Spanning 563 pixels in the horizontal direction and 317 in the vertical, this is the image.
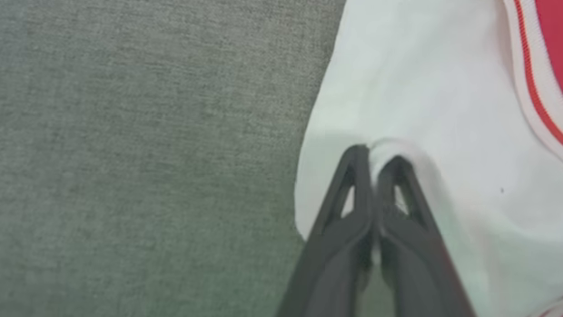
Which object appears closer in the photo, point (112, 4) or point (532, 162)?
point (532, 162)

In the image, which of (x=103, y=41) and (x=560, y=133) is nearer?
(x=560, y=133)

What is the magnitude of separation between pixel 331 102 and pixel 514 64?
0.062 metres

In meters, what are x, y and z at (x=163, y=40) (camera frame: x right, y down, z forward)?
(-0.037, -0.038, 0.150)

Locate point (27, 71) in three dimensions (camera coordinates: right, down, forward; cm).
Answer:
(-7.5, -2.7, 14.9)

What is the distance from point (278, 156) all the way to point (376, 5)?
0.190 ft

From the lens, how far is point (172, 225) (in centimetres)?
14.6

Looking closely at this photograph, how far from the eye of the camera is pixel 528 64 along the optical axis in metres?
0.134

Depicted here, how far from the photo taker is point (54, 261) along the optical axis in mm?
145

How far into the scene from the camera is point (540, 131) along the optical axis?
0.424 feet

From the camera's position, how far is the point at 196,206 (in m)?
0.146

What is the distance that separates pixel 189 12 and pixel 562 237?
134mm

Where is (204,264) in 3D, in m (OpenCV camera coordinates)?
(-0.021, 0.030, 0.145)

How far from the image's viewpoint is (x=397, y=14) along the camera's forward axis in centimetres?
13.7

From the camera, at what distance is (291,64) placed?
15.0cm

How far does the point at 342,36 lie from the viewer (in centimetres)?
13.9

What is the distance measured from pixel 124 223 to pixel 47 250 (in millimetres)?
21

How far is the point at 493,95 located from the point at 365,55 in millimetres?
44

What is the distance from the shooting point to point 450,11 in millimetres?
136

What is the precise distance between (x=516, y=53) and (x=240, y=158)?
0.315ft
